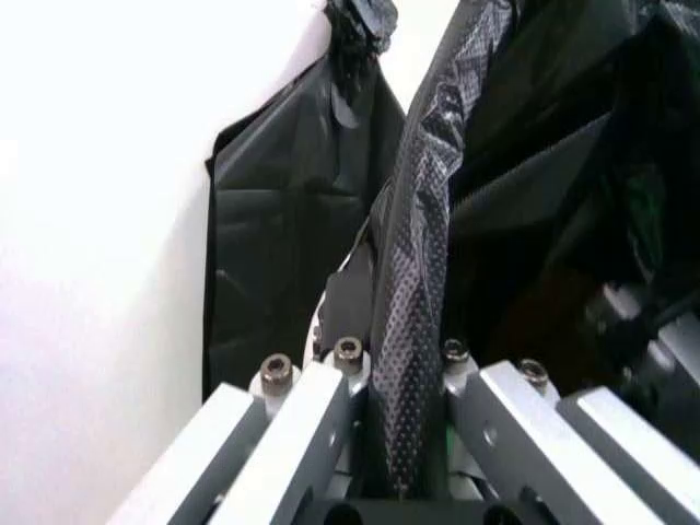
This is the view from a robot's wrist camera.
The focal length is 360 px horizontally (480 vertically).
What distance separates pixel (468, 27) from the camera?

108mm

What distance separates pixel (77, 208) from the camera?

354mm

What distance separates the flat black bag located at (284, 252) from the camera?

393mm

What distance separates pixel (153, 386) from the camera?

419mm

